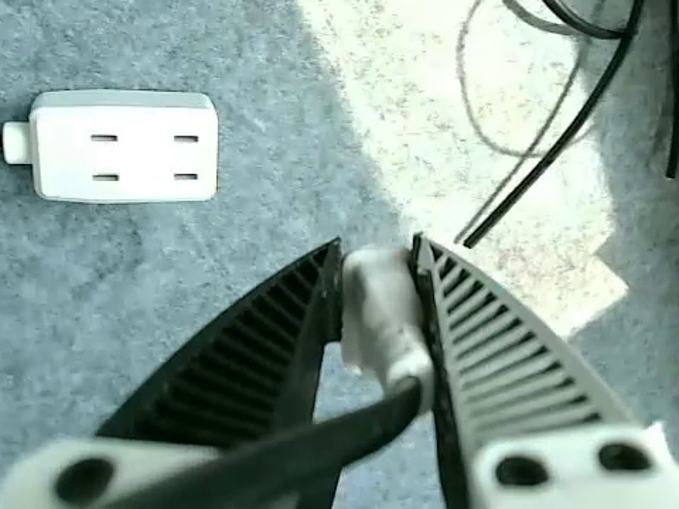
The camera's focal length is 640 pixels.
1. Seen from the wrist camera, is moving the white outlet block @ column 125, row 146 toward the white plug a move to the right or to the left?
Right.
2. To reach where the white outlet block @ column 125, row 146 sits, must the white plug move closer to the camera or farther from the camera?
Farther.
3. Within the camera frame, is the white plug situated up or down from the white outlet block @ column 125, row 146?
Down.
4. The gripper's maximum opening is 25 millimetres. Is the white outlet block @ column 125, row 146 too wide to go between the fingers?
Yes.
